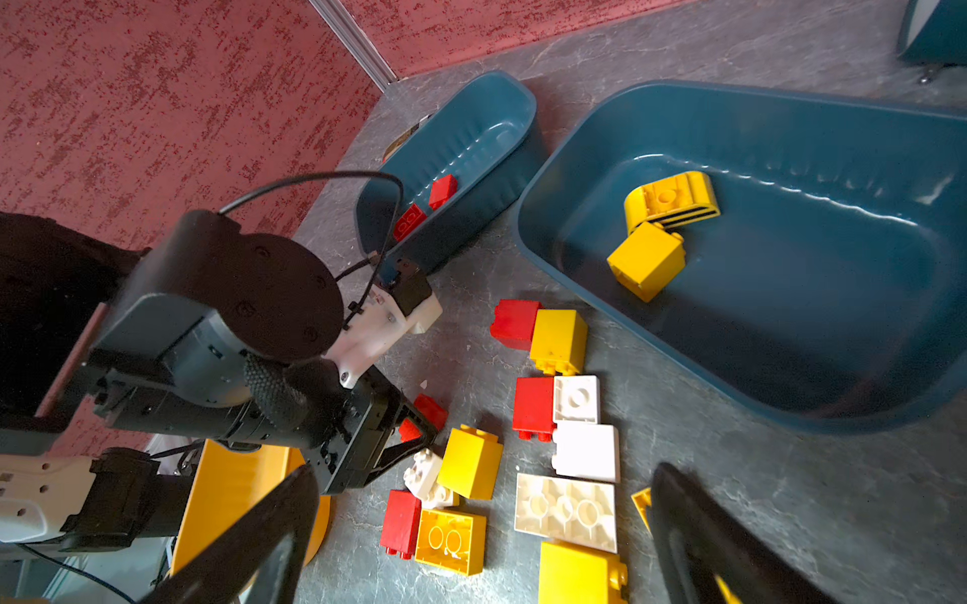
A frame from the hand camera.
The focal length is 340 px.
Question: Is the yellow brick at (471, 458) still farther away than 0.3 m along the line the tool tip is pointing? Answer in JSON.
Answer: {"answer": false}

